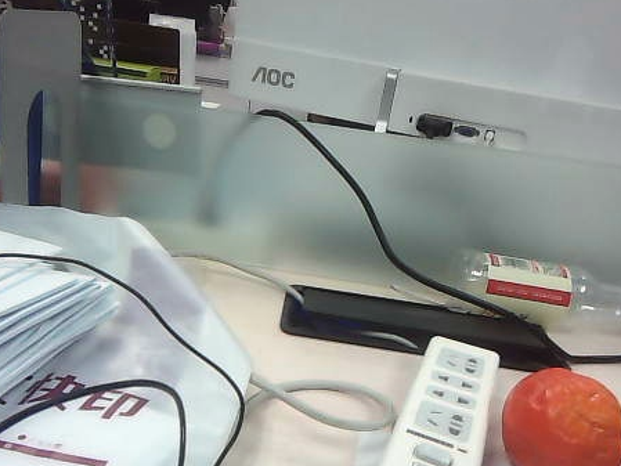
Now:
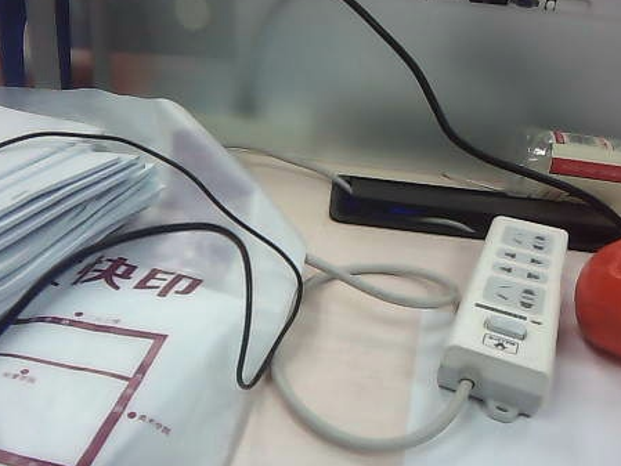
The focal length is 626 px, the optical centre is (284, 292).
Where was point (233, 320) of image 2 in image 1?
[172, 445]
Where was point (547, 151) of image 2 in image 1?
[483, 272]
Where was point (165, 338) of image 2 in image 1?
[104, 464]
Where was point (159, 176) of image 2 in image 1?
[114, 294]
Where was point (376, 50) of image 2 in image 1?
[329, 173]
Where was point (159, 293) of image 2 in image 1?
[104, 415]
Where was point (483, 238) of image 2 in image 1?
[422, 357]
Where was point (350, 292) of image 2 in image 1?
[292, 411]
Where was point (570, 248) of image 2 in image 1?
[504, 367]
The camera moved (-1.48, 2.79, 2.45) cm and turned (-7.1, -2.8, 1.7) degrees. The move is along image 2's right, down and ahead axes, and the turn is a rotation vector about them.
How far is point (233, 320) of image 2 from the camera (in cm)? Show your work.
Same point in image 1: (172, 445)
Lens distortion: small
Corrected for the turn = (172, 445) rotated by (7.1, 2.8, -1.7) degrees = (209, 367)
Shift in y = 367 - 320 = 47 px
Pixels from centre = 367 - 292 = 75 px
Depth = (focal length * move down - pixels from centre * move ahead) / shift = (626 * 2.79 - 75 * 2.45) / 47 = (1746.54 - 183.75) / 47 = 1562.79 / 47 = 33.3 cm
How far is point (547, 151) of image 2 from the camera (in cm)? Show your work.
Same point in image 1: (483, 272)
Lens distortion: small
Corrected for the turn = (483, 272) rotated by (7.1, 2.8, -1.7) degrees = (518, 186)
Shift in y = 186 - 151 = 35 px
Pixels from centre = 186 - 292 = -106 px
Depth = (focal length * move down - pixels from centre * move ahead) / shift = (626 * 2.79 - (-106) * 2.45) / 35 = (1746.54 - (-259.7)) / 35 = 2006.24 / 35 = 57.3 cm
